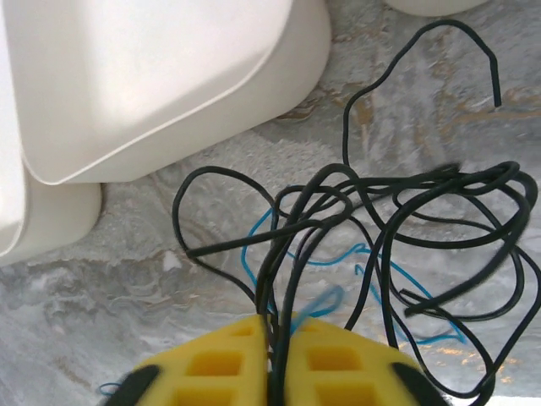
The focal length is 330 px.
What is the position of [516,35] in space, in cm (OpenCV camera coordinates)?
(12.7, -8.7, 16.9)

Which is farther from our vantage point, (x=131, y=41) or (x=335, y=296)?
(x=131, y=41)

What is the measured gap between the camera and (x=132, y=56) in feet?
1.011

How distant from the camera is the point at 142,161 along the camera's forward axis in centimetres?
23.9

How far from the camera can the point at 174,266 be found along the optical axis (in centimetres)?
28.7

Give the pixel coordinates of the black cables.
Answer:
[283,280]

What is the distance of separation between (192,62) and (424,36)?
0.177 metres

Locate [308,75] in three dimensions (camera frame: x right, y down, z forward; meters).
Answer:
(0.021, -0.075, 0.194)

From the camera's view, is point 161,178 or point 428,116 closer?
point 428,116

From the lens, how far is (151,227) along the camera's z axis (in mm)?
301

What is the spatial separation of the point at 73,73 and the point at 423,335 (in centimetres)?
36.5

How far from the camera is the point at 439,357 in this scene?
7.31 inches

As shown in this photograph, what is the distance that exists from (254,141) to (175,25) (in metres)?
0.132

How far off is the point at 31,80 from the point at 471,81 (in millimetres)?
333

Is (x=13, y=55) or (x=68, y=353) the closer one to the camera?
(x=13, y=55)

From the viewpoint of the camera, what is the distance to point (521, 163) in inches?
6.60

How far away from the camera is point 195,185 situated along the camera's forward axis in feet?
0.902

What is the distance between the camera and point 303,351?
70 mm
